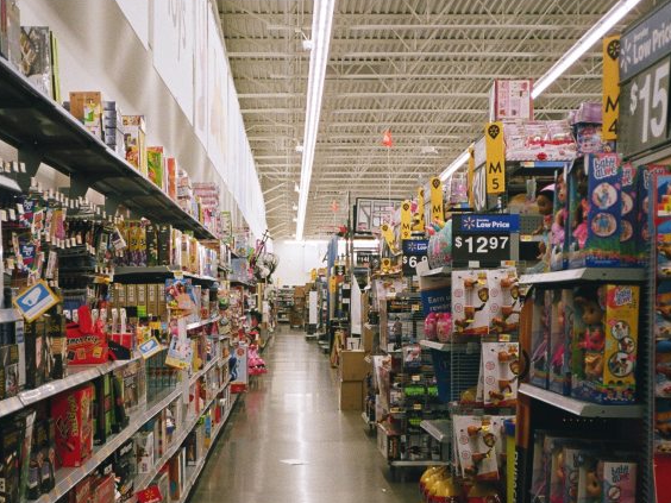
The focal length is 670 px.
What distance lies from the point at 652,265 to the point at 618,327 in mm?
216

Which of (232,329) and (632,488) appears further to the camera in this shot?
(232,329)

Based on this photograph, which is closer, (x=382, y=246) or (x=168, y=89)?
(x=168, y=89)

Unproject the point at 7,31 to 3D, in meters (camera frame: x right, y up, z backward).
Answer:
(-0.92, 0.61, -1.86)

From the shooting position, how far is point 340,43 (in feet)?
41.4

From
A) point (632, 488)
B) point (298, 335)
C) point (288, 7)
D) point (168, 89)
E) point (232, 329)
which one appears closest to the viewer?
point (632, 488)

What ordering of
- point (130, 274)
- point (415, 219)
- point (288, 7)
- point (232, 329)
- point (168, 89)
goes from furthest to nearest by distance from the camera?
point (288, 7), point (232, 329), point (415, 219), point (168, 89), point (130, 274)

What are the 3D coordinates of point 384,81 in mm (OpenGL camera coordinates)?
(1100, 3795, -14929)

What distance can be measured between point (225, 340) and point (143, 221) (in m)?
4.35

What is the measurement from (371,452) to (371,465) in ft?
1.76

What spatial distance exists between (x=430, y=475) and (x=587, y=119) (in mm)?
2397

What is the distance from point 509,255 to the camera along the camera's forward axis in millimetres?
4118

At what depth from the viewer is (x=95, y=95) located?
3.08m

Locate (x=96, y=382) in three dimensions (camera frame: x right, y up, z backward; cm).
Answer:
(-100, -55, -281)

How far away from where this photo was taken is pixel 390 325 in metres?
6.37

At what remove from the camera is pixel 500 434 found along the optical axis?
3866 millimetres

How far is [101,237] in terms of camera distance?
3060 mm

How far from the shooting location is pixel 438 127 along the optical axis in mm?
18468

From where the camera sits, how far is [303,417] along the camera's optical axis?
8.68m

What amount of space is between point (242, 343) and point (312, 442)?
3607 millimetres

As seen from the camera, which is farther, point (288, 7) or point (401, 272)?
point (288, 7)

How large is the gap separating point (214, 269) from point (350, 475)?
2.33 metres

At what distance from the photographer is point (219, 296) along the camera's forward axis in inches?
290
